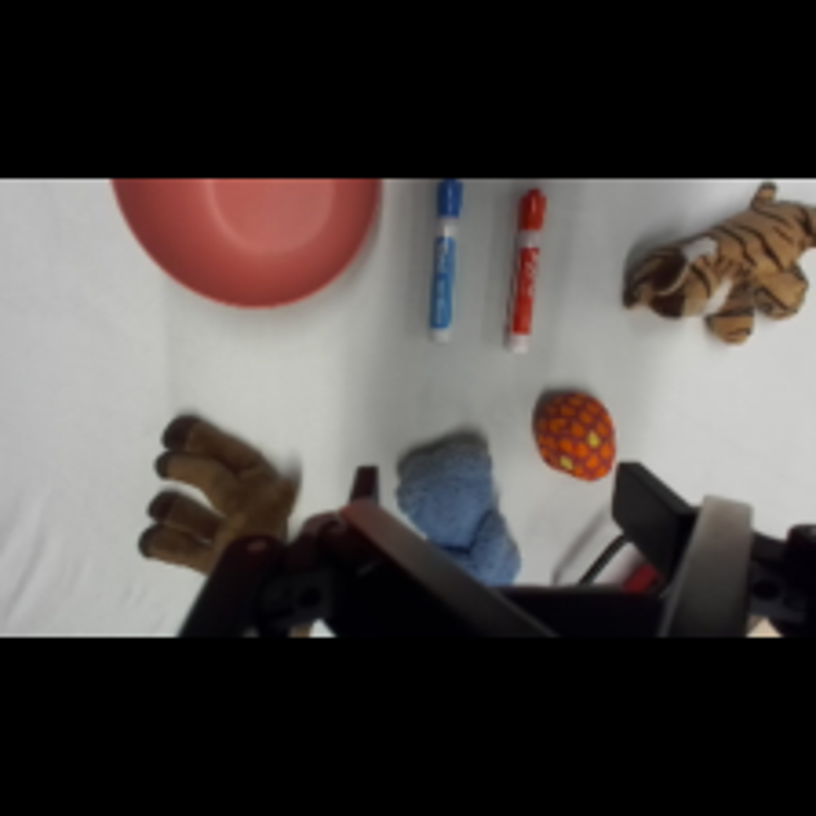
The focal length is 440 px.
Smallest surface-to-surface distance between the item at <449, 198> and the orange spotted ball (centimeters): 9.2
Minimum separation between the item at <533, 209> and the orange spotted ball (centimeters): 4.2
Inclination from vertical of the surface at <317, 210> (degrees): 89
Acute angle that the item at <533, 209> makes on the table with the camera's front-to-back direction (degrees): 3
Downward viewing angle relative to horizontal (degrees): 75
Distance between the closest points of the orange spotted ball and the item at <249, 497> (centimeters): 20.4
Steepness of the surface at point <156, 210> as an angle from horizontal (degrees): 67
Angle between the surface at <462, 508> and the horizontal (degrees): 20
